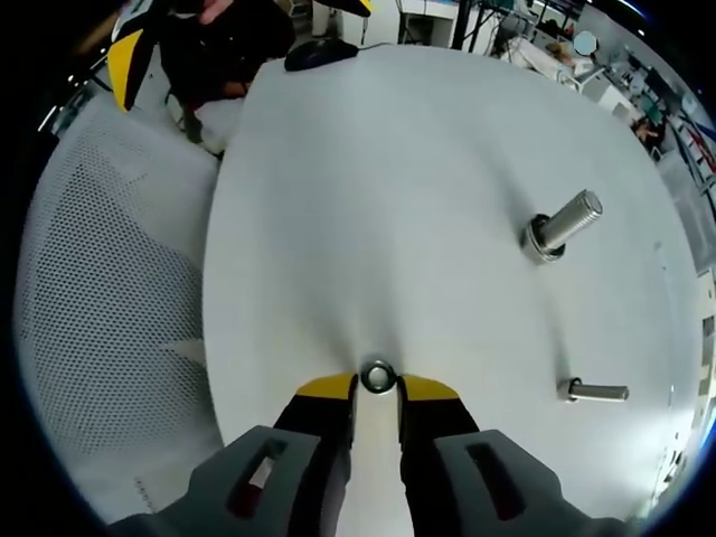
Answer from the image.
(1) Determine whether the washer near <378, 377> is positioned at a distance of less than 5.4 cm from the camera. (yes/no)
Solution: No.
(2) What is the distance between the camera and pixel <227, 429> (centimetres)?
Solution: 11 cm.
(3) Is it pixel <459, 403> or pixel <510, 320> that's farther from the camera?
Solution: Pixel <510, 320>.
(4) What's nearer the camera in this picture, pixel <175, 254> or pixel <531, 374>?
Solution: Pixel <531, 374>.
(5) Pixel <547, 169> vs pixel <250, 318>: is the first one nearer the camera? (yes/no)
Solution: No.
